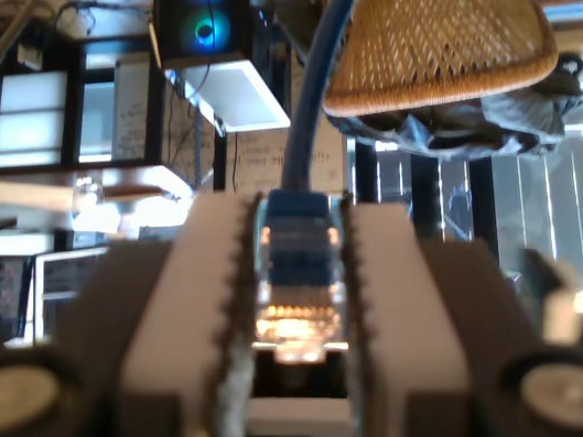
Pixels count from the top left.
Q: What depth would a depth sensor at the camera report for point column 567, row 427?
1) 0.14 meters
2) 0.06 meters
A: 2) 0.06 meters
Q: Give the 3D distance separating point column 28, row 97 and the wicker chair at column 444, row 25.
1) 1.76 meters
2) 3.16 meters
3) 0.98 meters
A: 1) 1.76 meters
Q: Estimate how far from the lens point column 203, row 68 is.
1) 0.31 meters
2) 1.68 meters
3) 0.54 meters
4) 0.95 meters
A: 2) 1.68 meters
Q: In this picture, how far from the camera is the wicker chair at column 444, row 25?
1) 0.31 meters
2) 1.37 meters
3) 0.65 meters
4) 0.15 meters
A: 2) 1.37 meters
